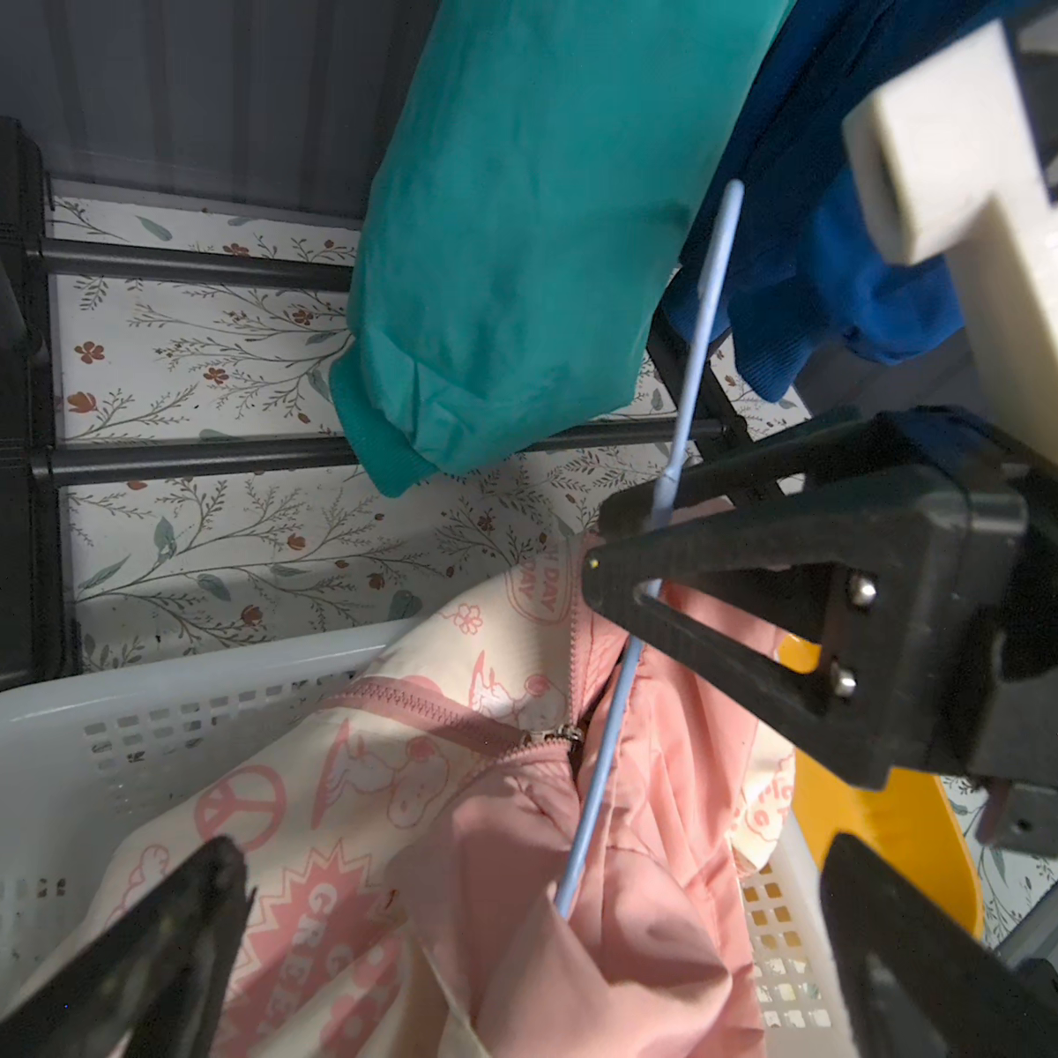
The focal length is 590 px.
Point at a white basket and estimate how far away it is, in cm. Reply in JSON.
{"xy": [13, 806], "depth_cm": 20.9}
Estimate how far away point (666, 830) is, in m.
0.26
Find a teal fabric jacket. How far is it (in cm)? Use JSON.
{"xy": [571, 108], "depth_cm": 15.3}
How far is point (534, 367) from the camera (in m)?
0.20
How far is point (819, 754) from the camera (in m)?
0.14
